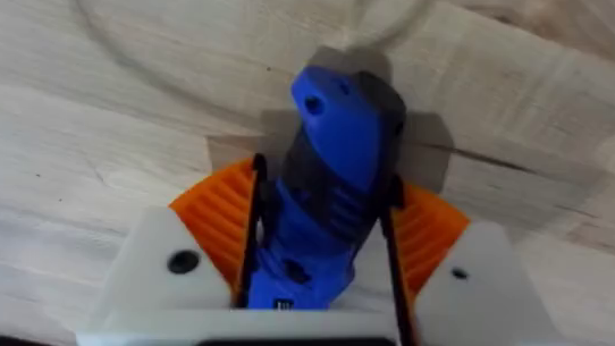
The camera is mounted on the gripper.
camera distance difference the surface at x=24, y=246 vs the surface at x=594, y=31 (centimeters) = 10.9
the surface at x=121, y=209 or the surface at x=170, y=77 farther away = surface at x=121, y=209
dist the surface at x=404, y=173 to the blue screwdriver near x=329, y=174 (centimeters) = 4.9
